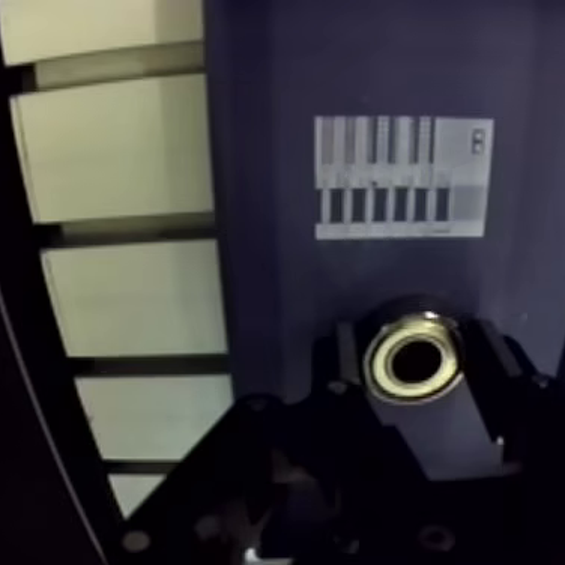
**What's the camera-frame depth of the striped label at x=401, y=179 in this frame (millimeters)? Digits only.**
157

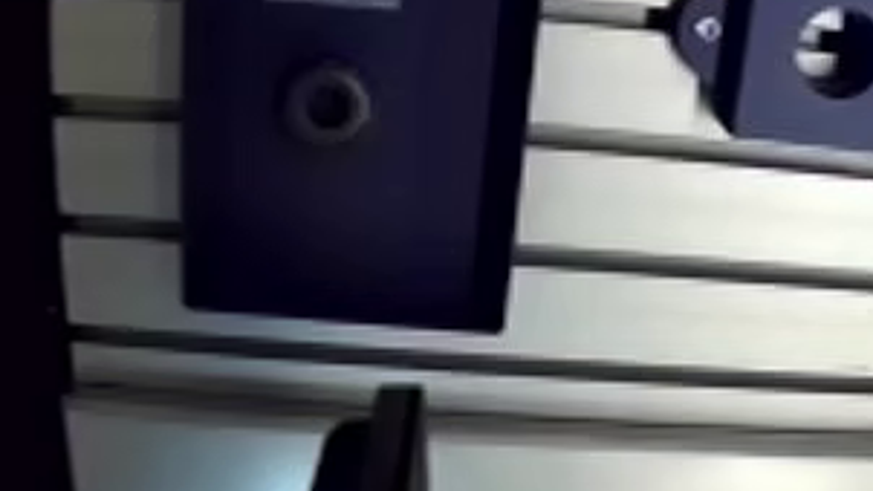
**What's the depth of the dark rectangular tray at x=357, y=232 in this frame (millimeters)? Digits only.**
431

